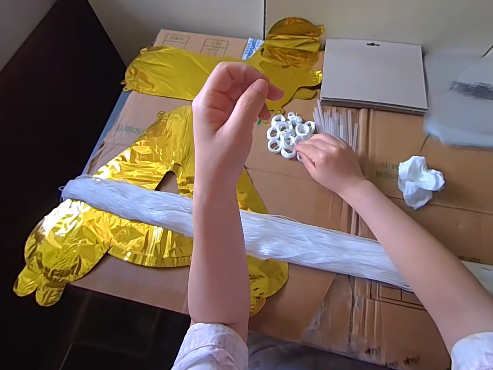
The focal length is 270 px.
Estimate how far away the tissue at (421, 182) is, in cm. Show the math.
Edge pixels: (399, 163), (432, 197)
Physical size ≈ 7.8 cm
Apparent size = √((432 - 399)² + (197 - 163)²) = 47 px
Depth = focal length × physical size / apparent size = 270 × 7.8 / 47 = 44.8 cm
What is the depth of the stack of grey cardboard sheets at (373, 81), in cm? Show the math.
Edge pixels: (322, 70), (425, 80)
Physical size ≈ 20.6 cm
Apparent size = √((425 - 322)² + (80 - 70)²) = 103 px
Depth = focal length × physical size / apparent size = 270 × 20.6 / 103 = 54.0 cm
